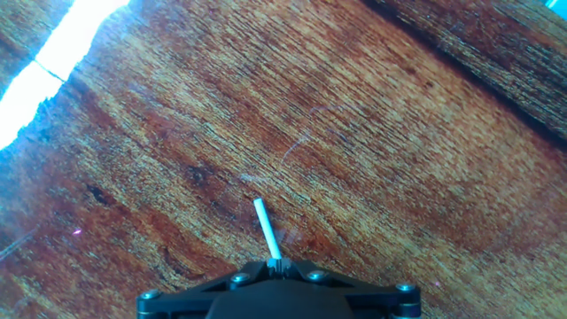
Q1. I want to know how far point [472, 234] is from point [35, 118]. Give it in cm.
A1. roughly 30.6 cm

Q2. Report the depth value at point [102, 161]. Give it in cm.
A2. roughly 27.8 cm

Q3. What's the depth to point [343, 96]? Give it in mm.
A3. roughly 262 mm

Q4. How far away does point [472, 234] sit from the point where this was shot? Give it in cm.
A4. roughly 26.4 cm

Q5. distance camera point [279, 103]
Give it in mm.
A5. roughly 266 mm

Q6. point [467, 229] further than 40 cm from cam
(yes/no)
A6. no

